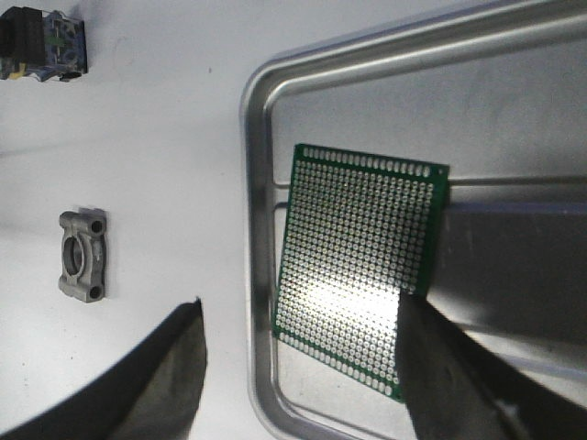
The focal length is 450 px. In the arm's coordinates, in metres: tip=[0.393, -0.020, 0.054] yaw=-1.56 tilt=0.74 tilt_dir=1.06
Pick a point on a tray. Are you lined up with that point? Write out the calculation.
Tray: pixel (478, 91)
Going straight down, the gripper lands at: (387, 300)
Error right in the picture ≈ 0.030 m
Error up in the picture ≈ 0.065 m
Picture right, in the arm's axes = (cos(yaw), sin(yaw)) = (cos(-1.56), sin(-1.56)) = (0.011, -1.000)
Picture up, in the arm's axes = (-sin(yaw), cos(yaw)) = (1.000, 0.011)
Move = error right · picture right + error up · picture up = 0.030 · (0.011, -1.000) + 0.065 · (1.000, 0.011) = (0.065, -0.029) m
Goal = tip + move = (0.393, -0.020) + (0.065, -0.029) = (0.458, -0.049) m
Distance to move = √(0.065² + (-0.029)²) = 0.071 m
Lined up (within 0.02 m)? 0.071 ≥ 0.02, so no
